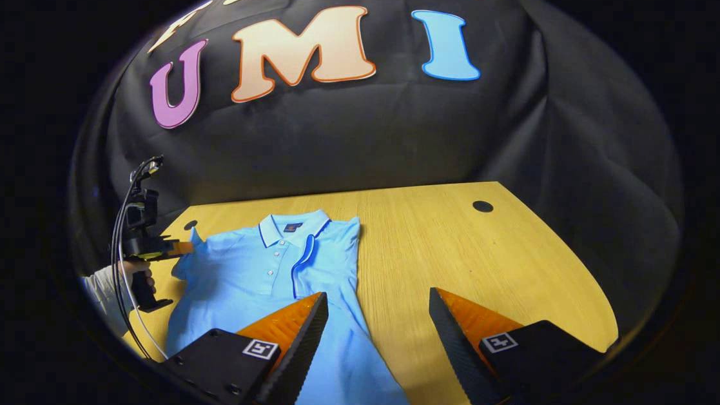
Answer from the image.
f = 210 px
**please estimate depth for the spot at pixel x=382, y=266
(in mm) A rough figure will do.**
323 mm

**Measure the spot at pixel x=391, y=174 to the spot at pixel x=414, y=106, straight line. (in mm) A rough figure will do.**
213 mm

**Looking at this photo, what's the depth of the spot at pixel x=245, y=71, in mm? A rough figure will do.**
348 mm

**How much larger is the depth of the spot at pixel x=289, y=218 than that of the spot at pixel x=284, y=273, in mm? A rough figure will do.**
154 mm

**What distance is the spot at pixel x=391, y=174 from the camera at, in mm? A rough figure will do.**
543 mm

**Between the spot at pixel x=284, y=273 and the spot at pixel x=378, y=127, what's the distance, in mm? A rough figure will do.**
409 mm

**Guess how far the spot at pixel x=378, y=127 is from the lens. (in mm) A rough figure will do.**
466 mm

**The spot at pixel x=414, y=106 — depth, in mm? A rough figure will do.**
435 mm

